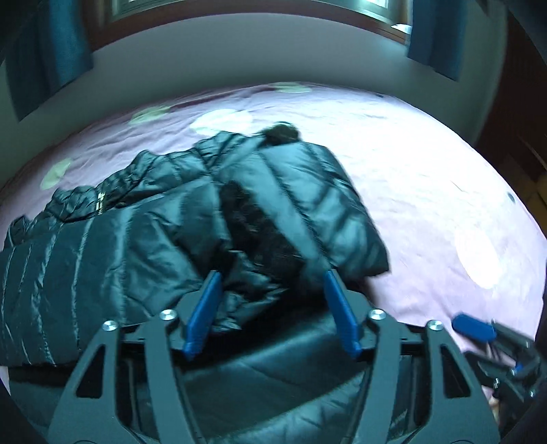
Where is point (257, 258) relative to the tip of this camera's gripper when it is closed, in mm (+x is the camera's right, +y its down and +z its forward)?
(-11, -10, 5)

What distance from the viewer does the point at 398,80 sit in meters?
0.619

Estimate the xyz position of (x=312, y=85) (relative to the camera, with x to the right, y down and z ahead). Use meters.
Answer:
(0.112, -0.398, 0.535)

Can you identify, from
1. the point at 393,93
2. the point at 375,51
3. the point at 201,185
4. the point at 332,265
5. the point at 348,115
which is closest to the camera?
the point at 332,265

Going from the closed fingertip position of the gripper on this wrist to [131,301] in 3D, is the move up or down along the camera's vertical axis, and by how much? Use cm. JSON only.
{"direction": "down", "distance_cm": 2.2}

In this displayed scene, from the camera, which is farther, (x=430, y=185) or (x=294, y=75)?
(x=294, y=75)

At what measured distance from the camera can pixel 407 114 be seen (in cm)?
47.5

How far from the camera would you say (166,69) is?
406 mm

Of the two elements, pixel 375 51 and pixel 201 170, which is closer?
pixel 201 170

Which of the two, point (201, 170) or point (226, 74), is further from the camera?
point (226, 74)

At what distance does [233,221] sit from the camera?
0.147 meters

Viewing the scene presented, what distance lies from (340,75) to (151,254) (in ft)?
2.440

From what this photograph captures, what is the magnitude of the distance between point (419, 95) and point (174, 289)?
3.689 ft

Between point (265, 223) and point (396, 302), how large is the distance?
151mm

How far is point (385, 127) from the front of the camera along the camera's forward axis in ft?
1.267

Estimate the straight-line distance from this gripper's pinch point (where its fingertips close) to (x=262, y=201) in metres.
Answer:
0.051

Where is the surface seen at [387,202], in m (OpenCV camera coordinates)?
(0.148, -0.023, 0.252)

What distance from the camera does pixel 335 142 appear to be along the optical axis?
1.069 feet

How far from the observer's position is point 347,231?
0.142m

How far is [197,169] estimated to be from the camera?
203 mm

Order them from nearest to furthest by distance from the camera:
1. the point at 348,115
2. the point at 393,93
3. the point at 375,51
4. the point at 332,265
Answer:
1. the point at 332,265
2. the point at 348,115
3. the point at 375,51
4. the point at 393,93

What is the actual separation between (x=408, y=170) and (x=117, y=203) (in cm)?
40.9

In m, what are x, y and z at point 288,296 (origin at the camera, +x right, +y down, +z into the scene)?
(0.008, 0.049, 0.128)

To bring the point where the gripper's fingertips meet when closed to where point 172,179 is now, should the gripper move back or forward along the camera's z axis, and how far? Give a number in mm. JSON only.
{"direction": "forward", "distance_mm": 64}

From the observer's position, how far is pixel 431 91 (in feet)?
2.227

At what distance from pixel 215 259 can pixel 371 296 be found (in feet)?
0.449

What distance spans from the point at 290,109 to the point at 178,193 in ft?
1.037
